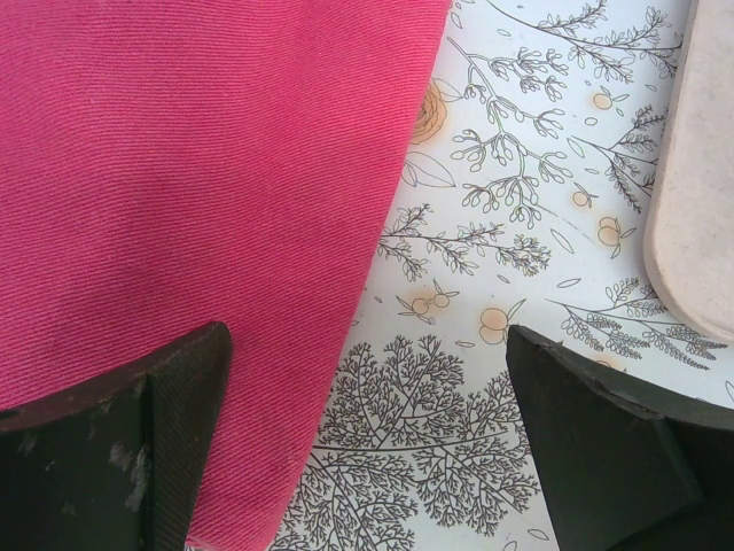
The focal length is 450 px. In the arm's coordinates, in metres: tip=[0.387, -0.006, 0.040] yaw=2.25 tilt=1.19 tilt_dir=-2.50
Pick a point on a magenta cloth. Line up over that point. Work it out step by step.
Magenta cloth: pixel (202, 152)
Going straight down, the gripper lands at: (360, 347)
Gap right in the image ≈ -0.059 m
Gap up in the image ≈ 0.063 m
Image right, in the arm's axes = (cos(yaw), sin(yaw)) = (cos(2.25), sin(2.25)) = (-0.628, 0.778)
Image up, in the arm's axes = (-sin(yaw), cos(yaw)) = (-0.778, -0.628)
Move = gap right × image right + gap up × image up = -0.059 × (-0.628, 0.778) + 0.063 × (-0.778, -0.628) = (-0.012, -0.085) m
New position = tip + move = (0.387, -0.006) + (-0.012, -0.085) = (0.375, -0.091) m
Distance to move = √((-0.012)² + (-0.085)²) = 0.086 m
Lined up before moving (within 0.02 m)? 0.086 ≥ 0.02, so no
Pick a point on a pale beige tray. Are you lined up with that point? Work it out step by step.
Pale beige tray: pixel (689, 238)
Going straight down, the gripper lands at: (360, 347)
Gap right in the image ≈ 0.142 m
Gap up in the image ≈ 0.049 m
Image right, in the arm's axes = (cos(yaw), sin(yaw)) = (cos(2.25), sin(2.25)) = (-0.628, 0.778)
Image up, in the arm's axes = (-sin(yaw), cos(yaw)) = (-0.778, -0.628)
Move = gap right × image right + gap up × image up = 0.142 × (-0.628, 0.778) + 0.049 × (-0.778, -0.628) = (-0.127, 0.080) m
New position = tip + move = (0.387, -0.006) + (-0.127, 0.080) = (0.260, 0.074) m
Distance to move = √((-0.127)² + 0.080²) = 0.150 m
Lined up (within 0.02 m)? 0.150 ≥ 0.02, so no
